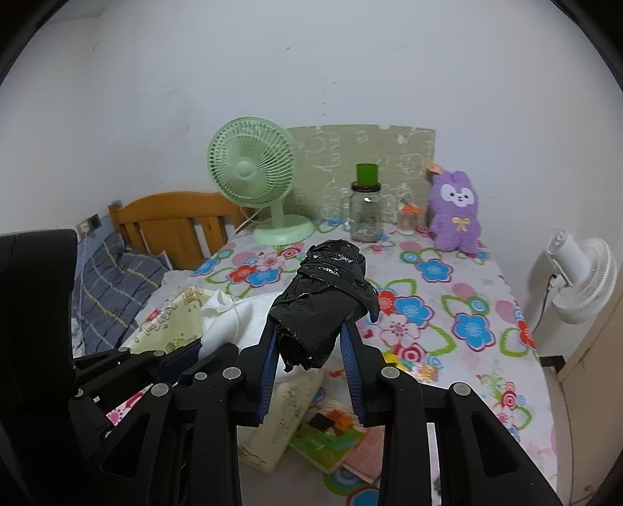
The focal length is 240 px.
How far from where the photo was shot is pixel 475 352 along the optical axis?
0.276 meters

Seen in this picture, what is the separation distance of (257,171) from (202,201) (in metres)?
0.426

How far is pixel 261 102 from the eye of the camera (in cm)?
58.4

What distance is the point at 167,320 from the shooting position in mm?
270

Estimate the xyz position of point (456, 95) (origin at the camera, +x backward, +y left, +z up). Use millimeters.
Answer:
(-420, -388, 452)

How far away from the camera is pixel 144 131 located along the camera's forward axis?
28.51 inches

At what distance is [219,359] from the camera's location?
0.444 ft

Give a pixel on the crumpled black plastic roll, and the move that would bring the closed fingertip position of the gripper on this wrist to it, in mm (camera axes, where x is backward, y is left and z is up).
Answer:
[327, 300], offset (6, -8, 19)

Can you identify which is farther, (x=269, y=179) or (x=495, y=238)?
(x=495, y=238)

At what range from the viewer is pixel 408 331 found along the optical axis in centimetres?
33.4

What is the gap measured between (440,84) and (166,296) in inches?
37.70

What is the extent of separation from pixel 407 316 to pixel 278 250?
0.347m

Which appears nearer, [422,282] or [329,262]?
[329,262]

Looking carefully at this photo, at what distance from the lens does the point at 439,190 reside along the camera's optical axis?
51.7 cm

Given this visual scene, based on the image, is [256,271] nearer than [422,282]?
No

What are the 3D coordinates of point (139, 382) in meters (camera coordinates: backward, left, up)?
(-0.105, 0.102, -0.069)

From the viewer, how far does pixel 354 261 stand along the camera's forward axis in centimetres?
15.2

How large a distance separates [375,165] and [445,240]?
0.241 m
